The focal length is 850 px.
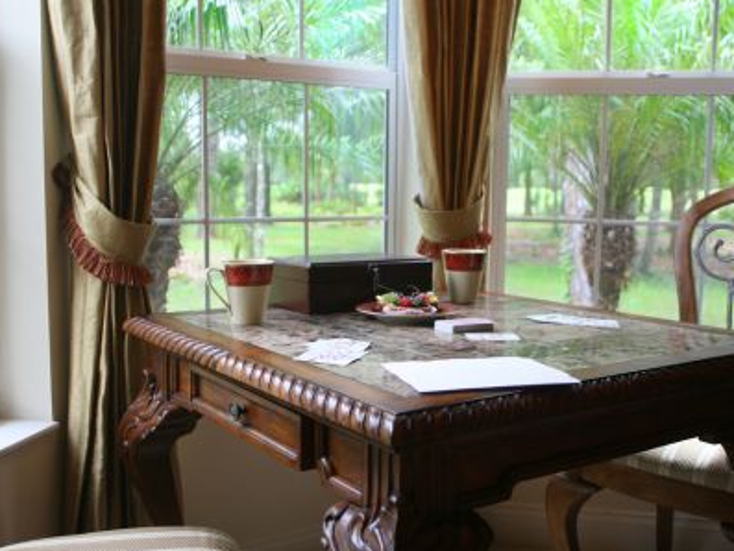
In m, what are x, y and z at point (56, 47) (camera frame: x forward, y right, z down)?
(1.94, -0.70, -0.52)

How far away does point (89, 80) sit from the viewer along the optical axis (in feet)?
6.20

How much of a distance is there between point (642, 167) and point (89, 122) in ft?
5.42

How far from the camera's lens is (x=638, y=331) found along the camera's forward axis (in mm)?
1675

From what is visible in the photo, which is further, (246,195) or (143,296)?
(246,195)

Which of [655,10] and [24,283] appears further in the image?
[655,10]

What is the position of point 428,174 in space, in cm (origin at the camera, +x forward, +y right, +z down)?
(247, 18, -29)

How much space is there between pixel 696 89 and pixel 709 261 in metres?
0.52

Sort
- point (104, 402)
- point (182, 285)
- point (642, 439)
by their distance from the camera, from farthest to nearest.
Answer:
1. point (182, 285)
2. point (104, 402)
3. point (642, 439)

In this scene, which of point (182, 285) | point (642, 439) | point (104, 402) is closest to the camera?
point (642, 439)

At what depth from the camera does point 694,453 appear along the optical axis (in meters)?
1.92

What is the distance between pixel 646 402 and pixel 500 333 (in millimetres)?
375

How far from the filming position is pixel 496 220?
2.73 meters

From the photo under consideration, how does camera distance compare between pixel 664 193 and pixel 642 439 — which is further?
pixel 664 193

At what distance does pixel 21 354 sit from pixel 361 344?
97 cm

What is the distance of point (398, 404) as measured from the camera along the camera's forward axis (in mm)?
1106

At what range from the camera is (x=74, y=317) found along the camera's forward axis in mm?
1980

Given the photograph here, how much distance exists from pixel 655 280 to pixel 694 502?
94 centimetres

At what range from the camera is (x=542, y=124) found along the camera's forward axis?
8.84 feet

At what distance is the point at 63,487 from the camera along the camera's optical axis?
2026 millimetres

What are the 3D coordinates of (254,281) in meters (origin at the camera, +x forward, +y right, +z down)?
(1.66, -0.22, 0.01)

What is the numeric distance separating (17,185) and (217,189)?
561mm

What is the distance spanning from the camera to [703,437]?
1496 mm
